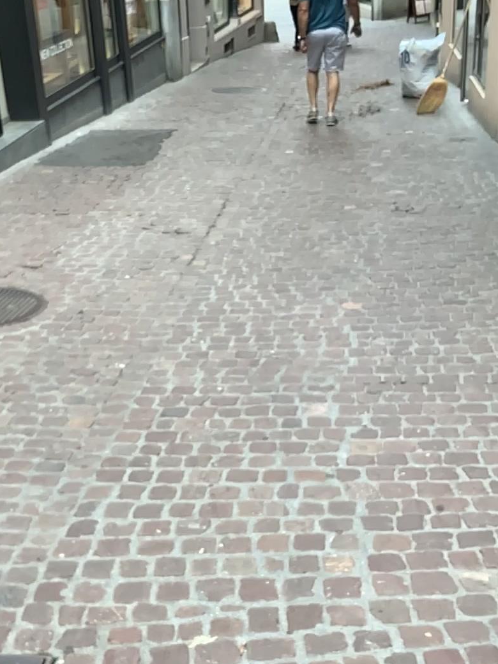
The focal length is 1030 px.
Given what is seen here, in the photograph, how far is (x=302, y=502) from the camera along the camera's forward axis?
3157 mm

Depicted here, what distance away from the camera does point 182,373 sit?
4.28 meters

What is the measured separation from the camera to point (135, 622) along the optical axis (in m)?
2.60

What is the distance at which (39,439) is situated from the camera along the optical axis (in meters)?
3.68

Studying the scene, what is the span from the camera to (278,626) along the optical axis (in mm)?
2544

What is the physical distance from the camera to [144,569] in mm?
2835

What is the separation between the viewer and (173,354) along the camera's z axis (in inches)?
177

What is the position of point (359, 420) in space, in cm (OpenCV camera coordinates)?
(40, 32, 372)

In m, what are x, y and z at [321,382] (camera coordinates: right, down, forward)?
(0.29, 0.20, 4.10)

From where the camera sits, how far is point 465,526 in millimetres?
2959

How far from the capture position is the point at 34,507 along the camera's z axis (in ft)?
10.5
